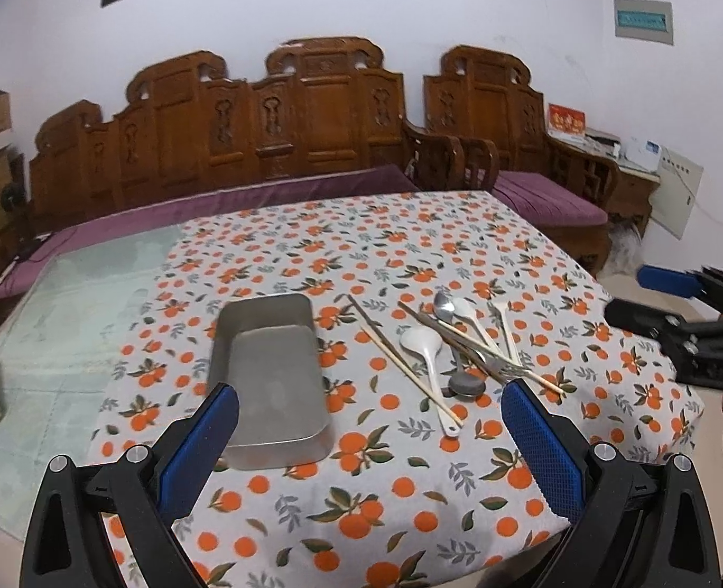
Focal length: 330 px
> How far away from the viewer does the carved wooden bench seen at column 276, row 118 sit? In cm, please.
Roughly 124.6 cm.
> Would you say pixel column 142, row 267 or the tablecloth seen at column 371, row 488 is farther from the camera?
Pixel column 142, row 267 is more distant.
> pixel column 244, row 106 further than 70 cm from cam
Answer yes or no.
yes
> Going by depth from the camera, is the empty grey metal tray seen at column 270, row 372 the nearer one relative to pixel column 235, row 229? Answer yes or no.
yes
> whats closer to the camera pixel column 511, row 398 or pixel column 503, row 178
Looks like pixel column 511, row 398.
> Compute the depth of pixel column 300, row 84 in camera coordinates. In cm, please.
120.2 cm, roughly.
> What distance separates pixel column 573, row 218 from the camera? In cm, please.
102.7 cm, roughly.
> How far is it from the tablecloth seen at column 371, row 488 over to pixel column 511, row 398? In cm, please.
They're about 22.2 cm apart.
